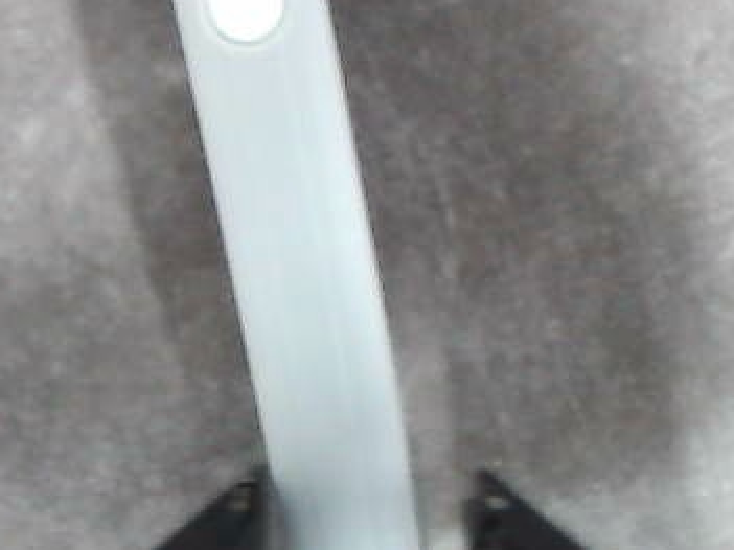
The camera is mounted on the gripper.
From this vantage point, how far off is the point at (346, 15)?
Maybe 0.139m.
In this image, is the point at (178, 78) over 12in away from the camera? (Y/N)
N
